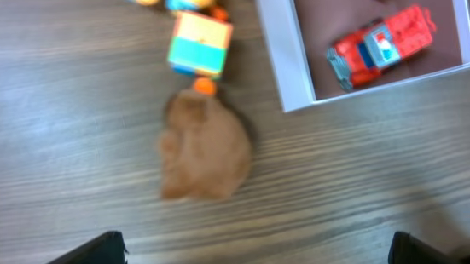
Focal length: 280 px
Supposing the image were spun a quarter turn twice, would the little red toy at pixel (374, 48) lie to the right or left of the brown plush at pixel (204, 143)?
Left.
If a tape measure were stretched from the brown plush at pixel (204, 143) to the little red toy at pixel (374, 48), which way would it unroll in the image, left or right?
Right.
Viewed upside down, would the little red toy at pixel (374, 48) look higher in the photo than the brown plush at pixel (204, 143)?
No.
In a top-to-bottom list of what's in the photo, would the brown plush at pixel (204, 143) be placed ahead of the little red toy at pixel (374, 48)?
No.
